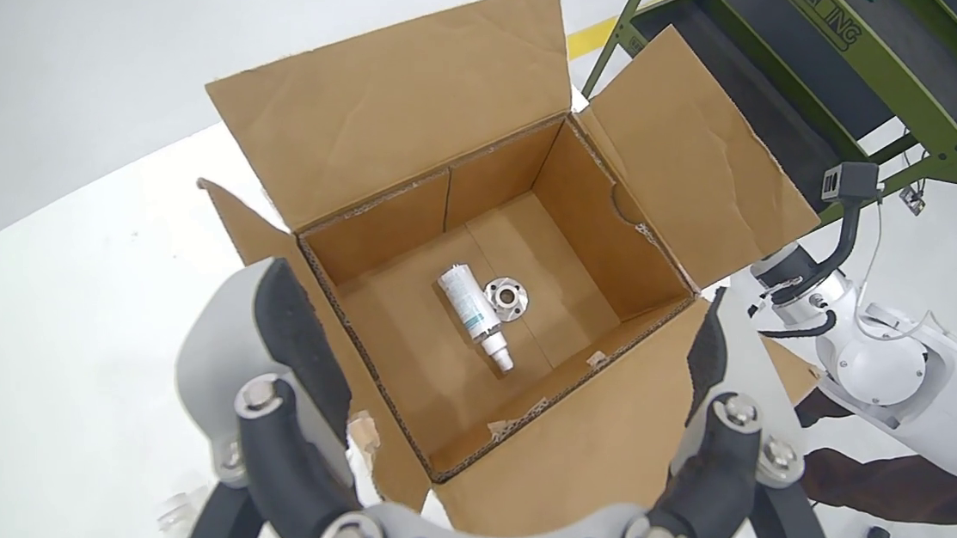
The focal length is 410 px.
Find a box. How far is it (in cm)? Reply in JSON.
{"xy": [415, 149], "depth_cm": 37.7}
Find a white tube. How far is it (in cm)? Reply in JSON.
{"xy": [457, 281], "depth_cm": 48.6}
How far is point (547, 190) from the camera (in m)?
0.56
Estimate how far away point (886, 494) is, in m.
0.85
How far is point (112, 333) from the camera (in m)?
0.46
